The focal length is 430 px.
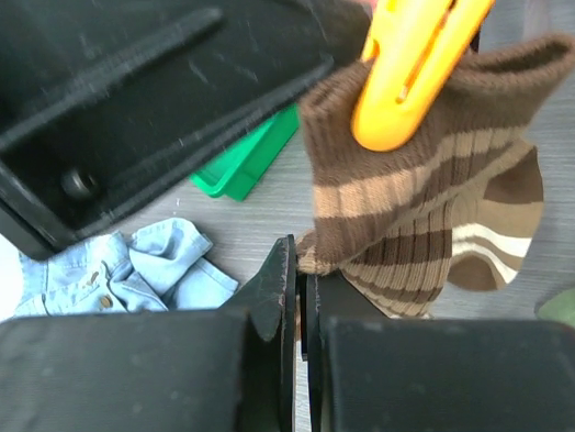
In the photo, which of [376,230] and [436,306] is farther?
[436,306]

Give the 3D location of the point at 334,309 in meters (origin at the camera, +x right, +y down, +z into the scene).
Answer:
(0.009, 0.019, 0.086)

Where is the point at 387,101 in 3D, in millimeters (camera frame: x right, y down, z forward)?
(23, -26, 96)

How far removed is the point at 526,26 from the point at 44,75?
1.781 ft

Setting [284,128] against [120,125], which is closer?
[120,125]

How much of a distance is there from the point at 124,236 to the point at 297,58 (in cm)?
63.2

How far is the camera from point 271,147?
564 mm

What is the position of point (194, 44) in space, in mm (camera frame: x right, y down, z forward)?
(-19, -35, 87)

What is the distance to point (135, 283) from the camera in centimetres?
55.3

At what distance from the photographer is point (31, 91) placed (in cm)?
8.4

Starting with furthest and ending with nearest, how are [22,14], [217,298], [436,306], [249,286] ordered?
[217,298], [436,306], [249,286], [22,14]

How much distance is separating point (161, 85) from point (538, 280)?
39.9 centimetres

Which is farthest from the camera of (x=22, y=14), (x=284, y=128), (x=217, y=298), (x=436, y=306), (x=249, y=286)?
(x=284, y=128)

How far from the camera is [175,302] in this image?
559 mm

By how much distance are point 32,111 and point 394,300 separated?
0.13 metres

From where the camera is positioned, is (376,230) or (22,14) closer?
(22,14)

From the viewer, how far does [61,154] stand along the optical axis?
90 mm

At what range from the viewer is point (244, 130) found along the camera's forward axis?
0.10 metres

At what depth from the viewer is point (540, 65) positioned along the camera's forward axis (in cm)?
10.5

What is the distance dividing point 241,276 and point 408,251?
0.41 m

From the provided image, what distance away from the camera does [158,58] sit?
0.279 ft

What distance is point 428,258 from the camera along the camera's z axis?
152 millimetres

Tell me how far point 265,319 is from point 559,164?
43.3 cm
